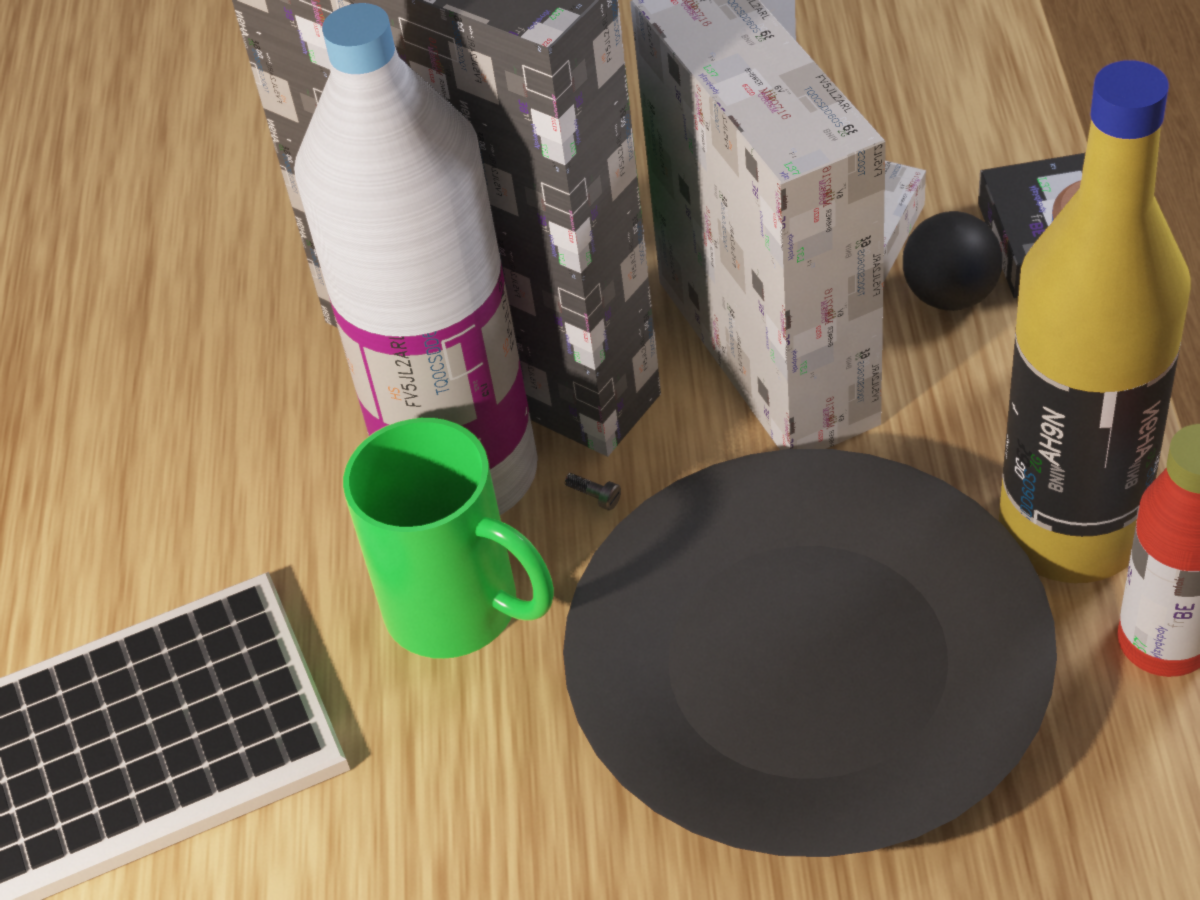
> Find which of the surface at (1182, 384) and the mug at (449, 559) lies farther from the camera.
the surface at (1182, 384)
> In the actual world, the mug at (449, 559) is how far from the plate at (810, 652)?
7.5 inches
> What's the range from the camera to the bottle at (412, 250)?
37.4 inches
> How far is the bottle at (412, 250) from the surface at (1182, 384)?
51.3 inches
